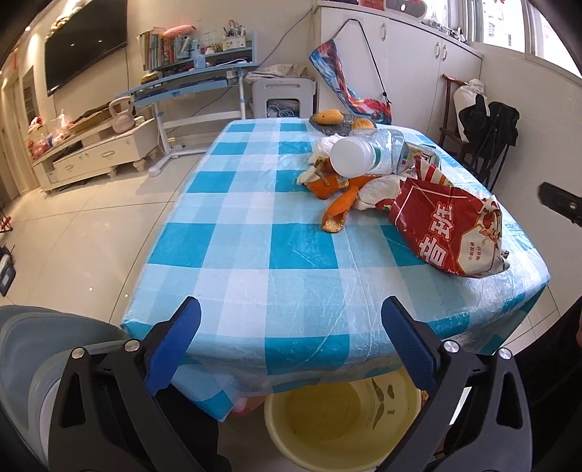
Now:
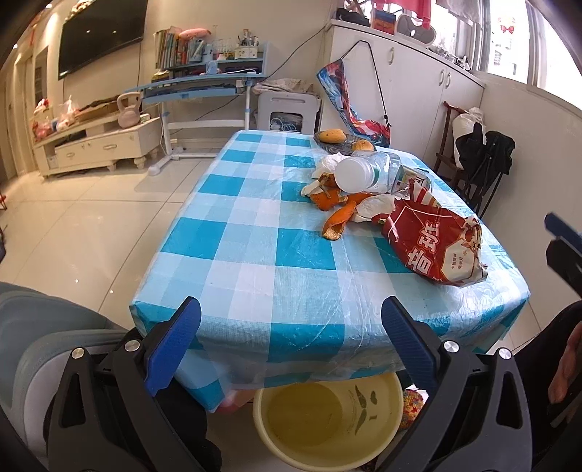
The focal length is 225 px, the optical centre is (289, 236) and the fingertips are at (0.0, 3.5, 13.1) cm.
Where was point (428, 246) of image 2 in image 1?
[442, 233]
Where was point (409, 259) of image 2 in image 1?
[420, 250]
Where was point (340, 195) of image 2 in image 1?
[339, 180]
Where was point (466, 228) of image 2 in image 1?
[484, 213]
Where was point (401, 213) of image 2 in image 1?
[409, 196]
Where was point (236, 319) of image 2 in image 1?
[226, 335]
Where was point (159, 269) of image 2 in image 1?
[146, 284]
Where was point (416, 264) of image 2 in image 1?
[429, 255]
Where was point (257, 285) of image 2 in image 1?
[249, 294]
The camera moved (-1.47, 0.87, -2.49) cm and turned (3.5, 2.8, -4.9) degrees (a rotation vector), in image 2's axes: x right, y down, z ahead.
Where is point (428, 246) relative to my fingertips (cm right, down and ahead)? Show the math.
Match in image 1: (442, 233)
Lens distortion: noticeable, but triangulation still works here
Without the rotation = (442, 233) rotated by (-3.5, -2.8, 4.9) degrees = (426, 259)
Disparity in y = 259 - 246 = 13 px
Pixels from centre = 259 - 236 = 23 px
Depth = (focal length · move down - pixels from centre · move ahead) / disparity = (225 · 0.87 - 23 · (-2.49)) / 13 = (195.75 - (-57.27)) / 13 = 253.02 / 13 = 19.5 cm
Right of the camera ≈ 14.0 cm
Down from the camera ≈ 1.1 cm
Offset = (right, down, depth) - fingertips = (14.0, 1.1, 19.5) - (0.0, 3.5, 13.1) = (14.0, -2.4, 6.4) cm
Between the fingers? no
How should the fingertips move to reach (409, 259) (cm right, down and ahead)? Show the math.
Match in image 1: (420, 250)
Lens distortion: too large to triangulate
Depth ≈ 20.2 cm
Right of the camera ≈ 12.0 cm
Down from the camera ≈ 2.3 cm
Offset = (right, down, depth) - fingertips = (12.0, 2.3, 20.2) - (0.0, 3.5, 13.1) = (12.0, -1.2, 7.1) cm
Between the fingers? no
